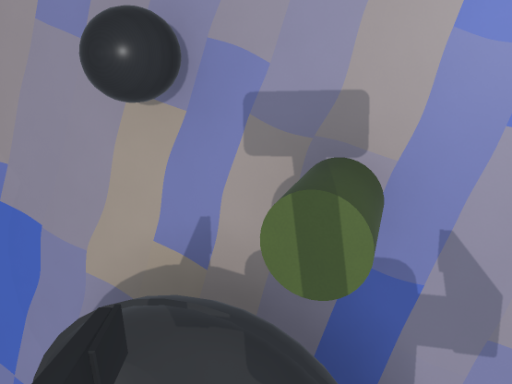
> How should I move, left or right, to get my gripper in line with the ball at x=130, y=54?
Left.
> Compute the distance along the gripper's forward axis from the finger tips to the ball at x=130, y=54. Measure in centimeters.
8.6 centimeters.
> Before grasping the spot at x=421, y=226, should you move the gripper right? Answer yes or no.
Yes.
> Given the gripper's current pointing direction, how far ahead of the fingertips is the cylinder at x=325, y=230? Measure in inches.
1.5 inches.
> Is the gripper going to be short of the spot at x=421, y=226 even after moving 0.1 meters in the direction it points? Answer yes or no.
No.
